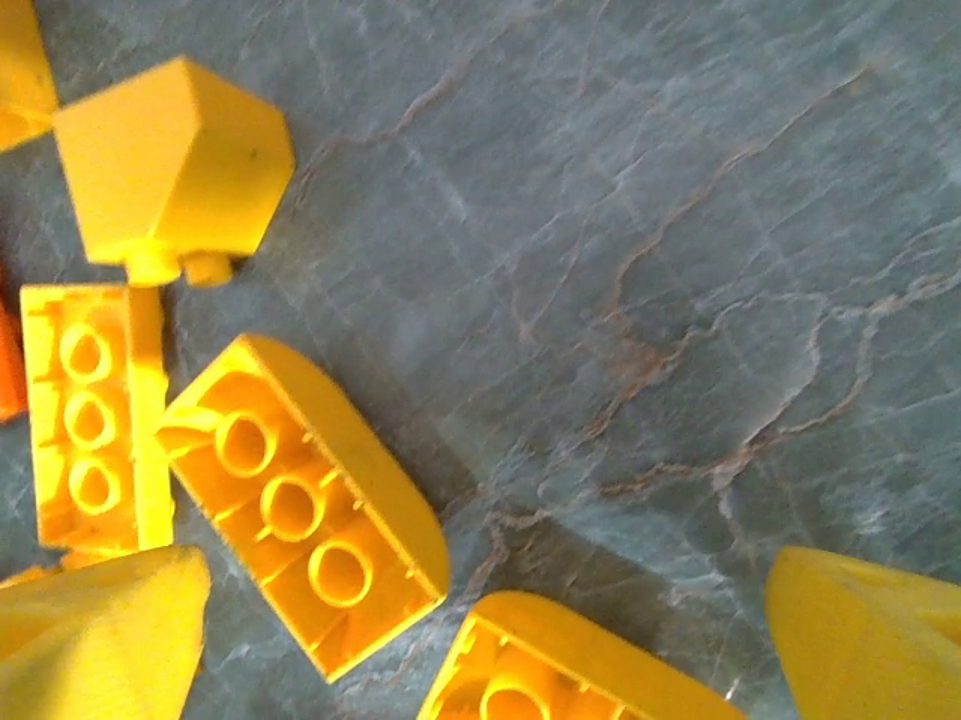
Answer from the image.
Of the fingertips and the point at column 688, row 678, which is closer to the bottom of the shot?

the point at column 688, row 678

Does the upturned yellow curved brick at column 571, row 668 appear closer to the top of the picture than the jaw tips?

no

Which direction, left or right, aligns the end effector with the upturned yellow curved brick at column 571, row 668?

right

